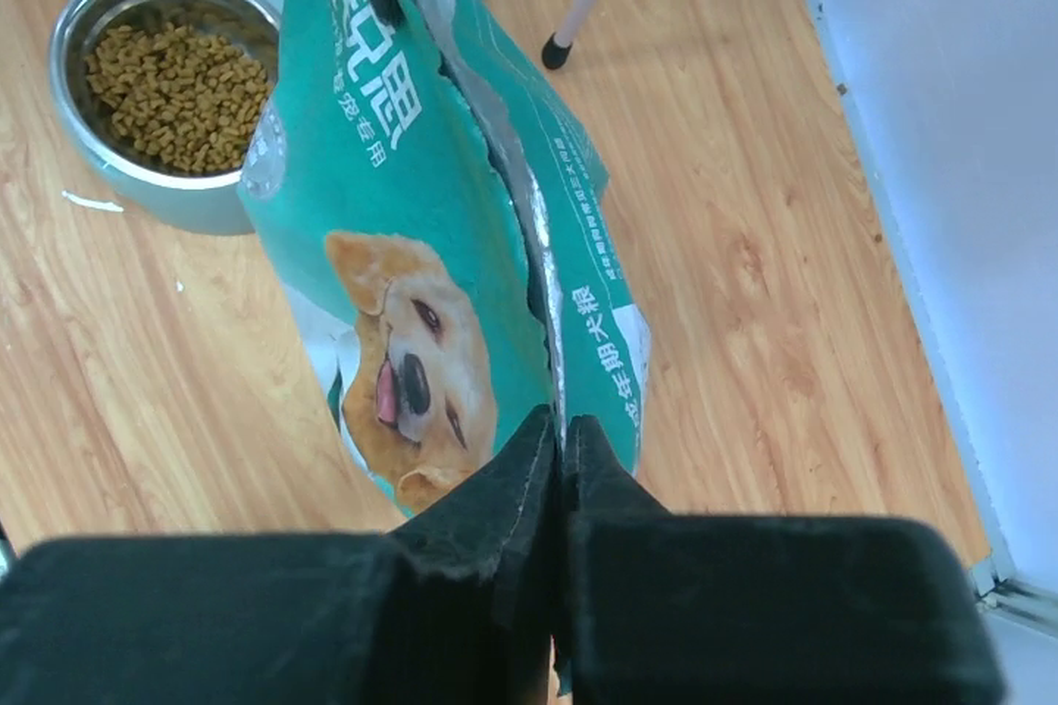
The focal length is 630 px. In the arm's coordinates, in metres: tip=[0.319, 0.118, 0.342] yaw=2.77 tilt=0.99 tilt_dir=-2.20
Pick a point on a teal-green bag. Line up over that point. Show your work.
Teal-green bag: pixel (425, 176)
Where the gripper would land: (420, 402)
Gap right in the image ~ -0.030 m
Gap up in the image ~ 0.063 m
Image right, in the arm's axes = (cos(yaw), sin(yaw)) = (cos(2.77), sin(2.77)) = (-0.932, 0.363)
Image up, in the arm's axes = (-sin(yaw), cos(yaw)) = (-0.363, -0.932)
Move = gap right * image right + gap up * image up = -0.030 * (-0.932, 0.363) + 0.063 * (-0.363, -0.932) = (0.005, -0.070) m
Goal = tip + move = (0.319, 0.118) + (0.005, -0.070) = (0.324, 0.048) m
Distance to move = sqrt(0.005**2 + (-0.070)**2) = 0.070 m
Lined up before moving (within 0.02 m)? 0.070 >= 0.02, so no
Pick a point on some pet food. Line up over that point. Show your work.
Pet food: pixel (182, 87)
Where the gripper would land: (420, 402)
Gap right in the image ~ -0.150 m
Gap up in the image ~ 0.198 m
Image right, in the arm's axes = (cos(yaw), sin(yaw)) = (cos(2.77), sin(2.77)) = (-0.932, 0.363)
Image up, in the arm's axes = (-sin(yaw), cos(yaw)) = (-0.363, -0.932)
Move = gap right * image right + gap up * image up = -0.150 * (-0.932, 0.363) + 0.198 * (-0.363, -0.932) = (0.068, -0.239) m
Goal = tip + move = (0.319, 0.118) + (0.068, -0.239) = (0.387, -0.121) m
Distance to move = sqrt(0.068**2 + (-0.239)**2) = 0.248 m
Lined up before moving (within 0.02 m)? 0.248 >= 0.02, so no
